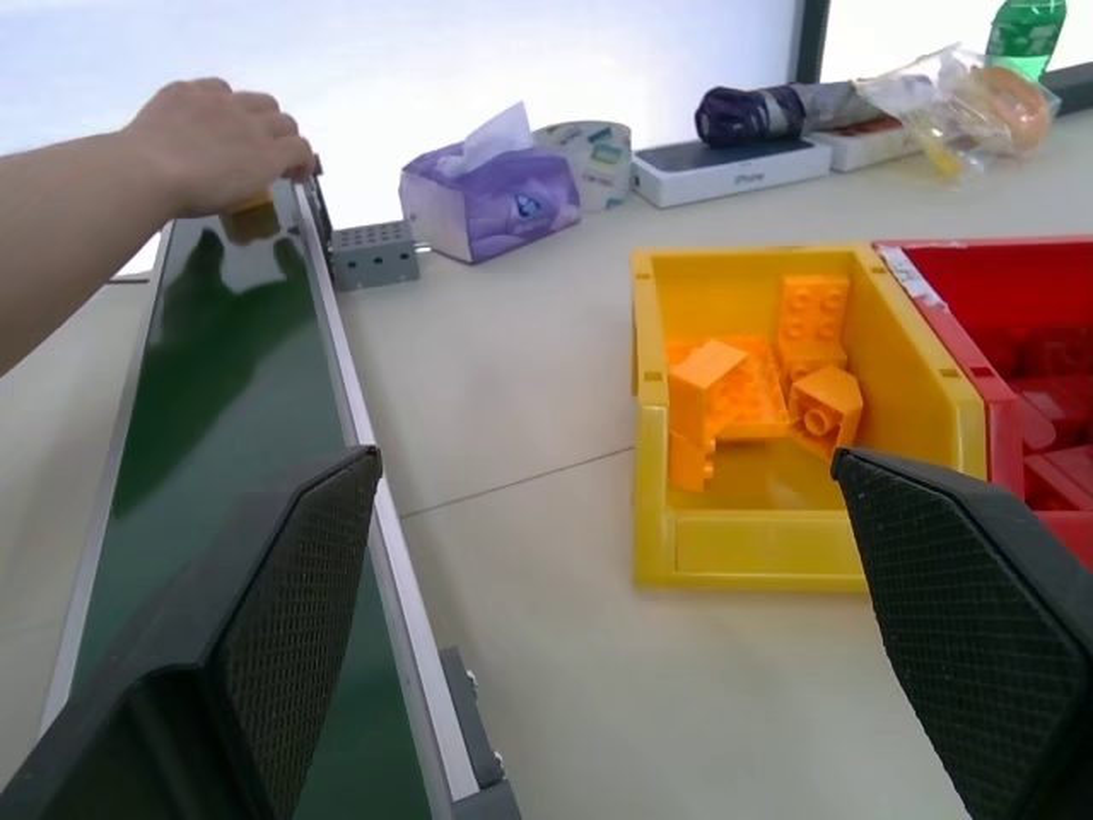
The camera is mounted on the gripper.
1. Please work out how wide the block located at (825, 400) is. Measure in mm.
31 millimetres.
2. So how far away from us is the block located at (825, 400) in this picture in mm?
296 millimetres.
